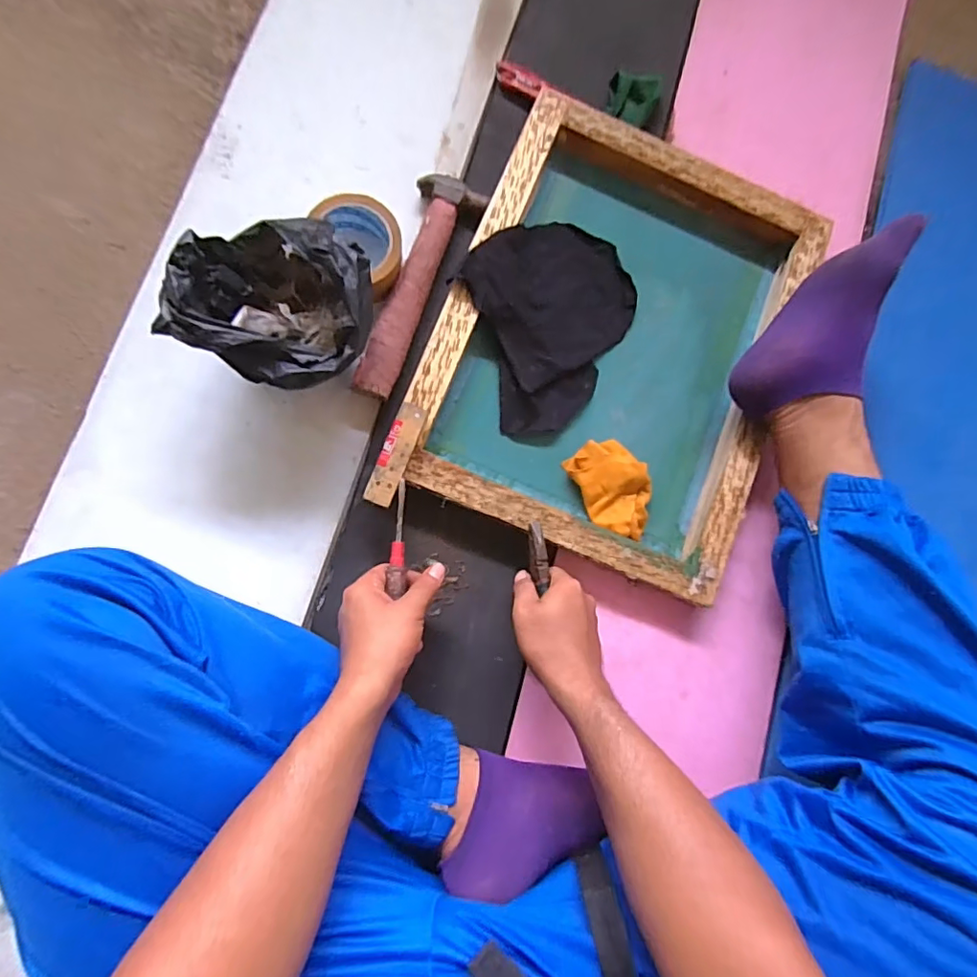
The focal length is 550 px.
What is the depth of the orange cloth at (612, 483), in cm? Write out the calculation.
Edges: (613, 439), (613, 532)
Actual span across the line of sight ≈ 10.0 cm
Span in pixels = 532 − 439 = 93 px
Depth = focal length × actual span / span in pixels = 550 × 10.0 / 93 = 59.1 cm
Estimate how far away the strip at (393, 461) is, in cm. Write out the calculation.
Edges: (416, 405), (375, 504)
Actual span across the line of sight ≈ 10.5 cm
Span in pixels = √((416 − 375)² + (504 − 405)²) = 107 px
Depth = focal length × actual span / span in pixels = 550 × 10.5 / 107 = 54.0 cm
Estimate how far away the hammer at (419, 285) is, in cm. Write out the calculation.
Edges: (459, 180), (353, 388)
Actual span across the line of sight ≈ 25.2 cm
Span in pixels = √((459 − 353)² + (388 − 180)²) = 233 px
Depth = focal length × actual span / span in pixels = 550 × 25.2 / 233 = 59.5 cm
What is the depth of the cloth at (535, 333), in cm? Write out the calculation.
Edges: (546, 223), (546, 444)
Actual span across the line of sight ≈ 24.4 cm
Span in pixels = 444 − 223 = 221 px
Depth = focal length × actual span / span in pixels = 550 × 24.4 / 221 = 60.7 cm
